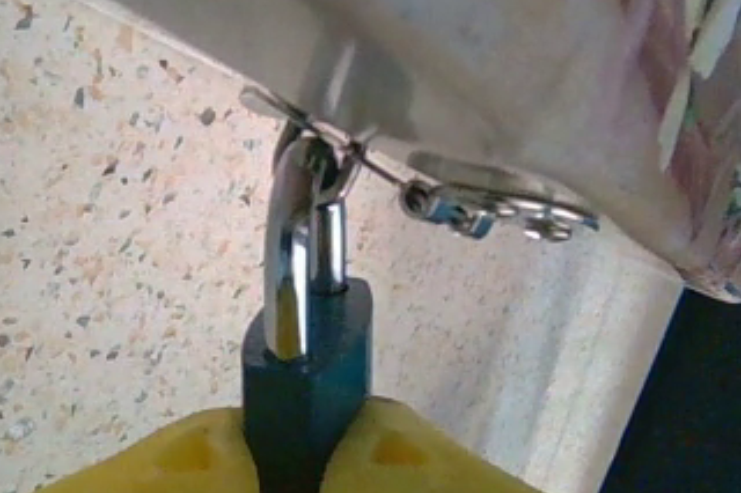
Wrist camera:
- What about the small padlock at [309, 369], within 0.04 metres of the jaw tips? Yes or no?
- yes
